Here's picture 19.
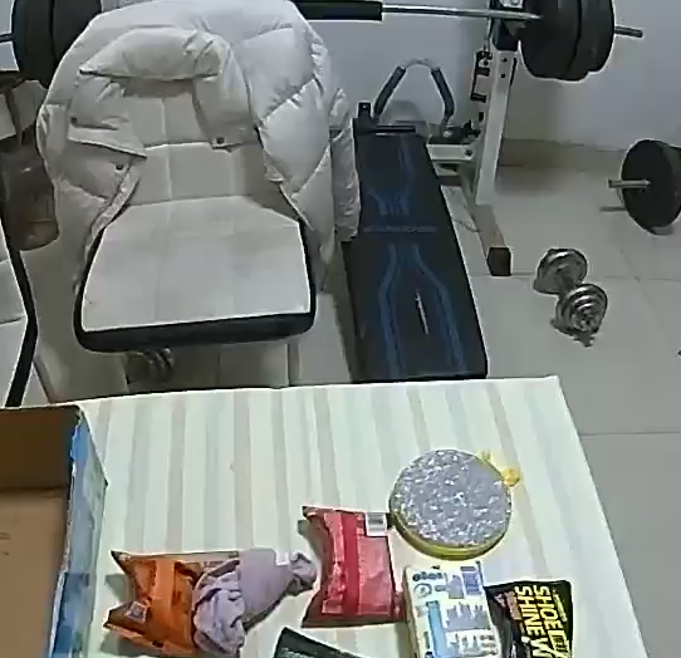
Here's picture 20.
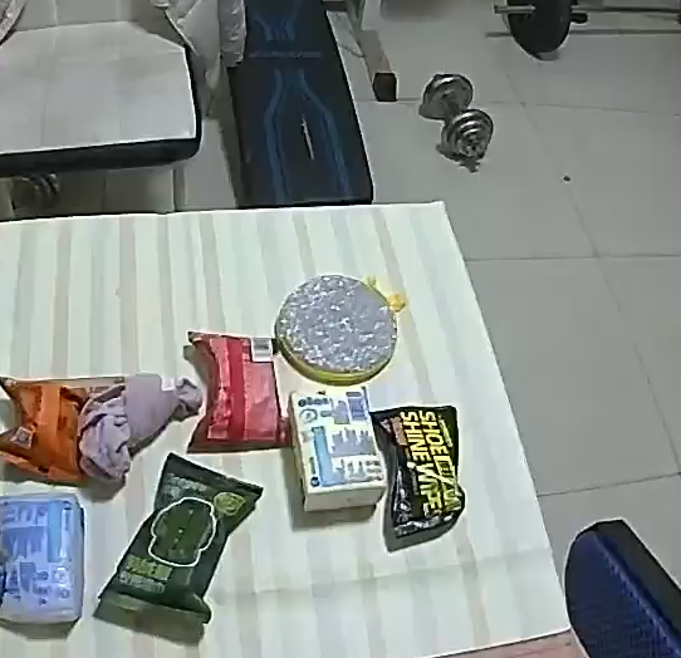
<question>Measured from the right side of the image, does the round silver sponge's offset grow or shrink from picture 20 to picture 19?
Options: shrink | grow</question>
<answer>shrink</answer>
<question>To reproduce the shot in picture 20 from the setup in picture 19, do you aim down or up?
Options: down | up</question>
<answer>down</answer>
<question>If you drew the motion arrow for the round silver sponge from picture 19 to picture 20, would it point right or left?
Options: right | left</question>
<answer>left</answer>
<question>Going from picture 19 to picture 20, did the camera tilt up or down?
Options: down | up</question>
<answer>down</answer>
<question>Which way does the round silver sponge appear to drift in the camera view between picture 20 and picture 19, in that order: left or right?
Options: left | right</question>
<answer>right</answer>
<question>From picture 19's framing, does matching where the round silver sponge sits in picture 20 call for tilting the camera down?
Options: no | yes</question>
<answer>yes</answer>
